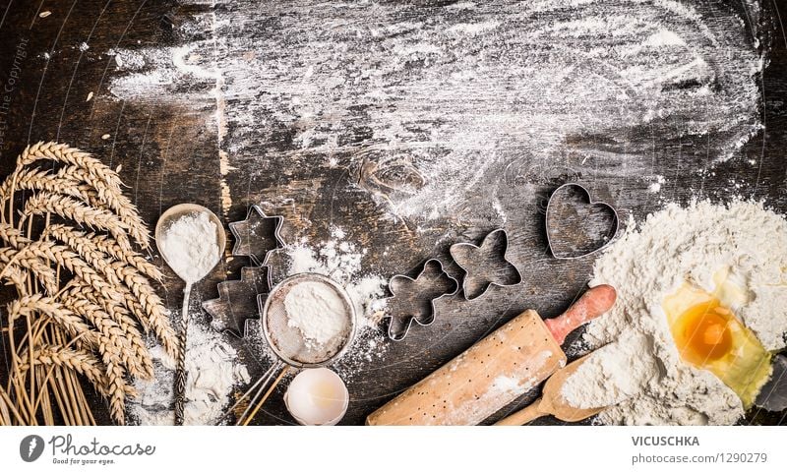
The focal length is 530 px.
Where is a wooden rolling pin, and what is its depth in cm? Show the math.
Position in the image: (494, 368)
Endpoints: (366, 423), (614, 299)
Apparent size = √((614 − 366)² + (423 − 299)²) = 277 px
Real size ≈ 19.2 cm
Distance from the camera = focal length × real size ÷ apparent size = 530 × 19.2 ÷ 277 = 36.7 cm
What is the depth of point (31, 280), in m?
0.38
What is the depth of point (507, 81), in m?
0.38
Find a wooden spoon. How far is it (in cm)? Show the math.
Position in the image: (553, 401)
Endpoints: (495, 424), (591, 353)
Apparent size = √((591 − 495)² + (424 − 353)²) = 119 px
Real size ≈ 8.3 cm
Distance from the camera = focal length × real size ÷ apparent size = 530 × 8.3 ÷ 119 = 37.0 cm
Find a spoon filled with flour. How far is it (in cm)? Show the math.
Position in the image: (191, 265)
Endpoints: (179, 424), (191, 204)
Apparent size = √((191 − 179)² + (424 − 204)²) = 220 px
Real size ≈ 15.6 cm
Distance from the camera = focal length × real size ÷ apparent size = 530 × 15.6 ÷ 220 = 37.6 cm
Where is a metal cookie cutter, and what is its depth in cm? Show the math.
Position in the image: (417, 298)
Endpoints: (388, 335), (443, 269)
Apparent size = √((443 − 388)² + (335 − 269)²) = 86 px
Real size ≈ 6.2 cm
Distance from the camera = focal length × real size ÷ apparent size = 530 × 6.2 ÷ 86 = 38.2 cm
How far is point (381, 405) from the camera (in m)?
0.39
